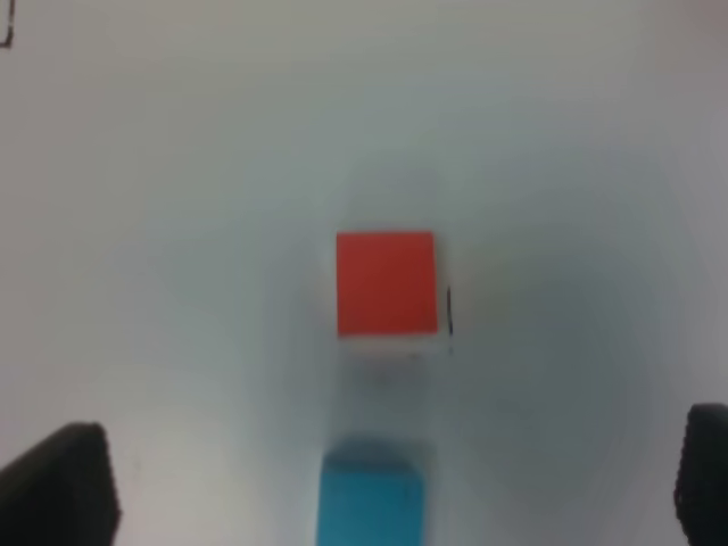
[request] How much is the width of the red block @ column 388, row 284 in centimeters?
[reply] approx. 3.9 centimeters
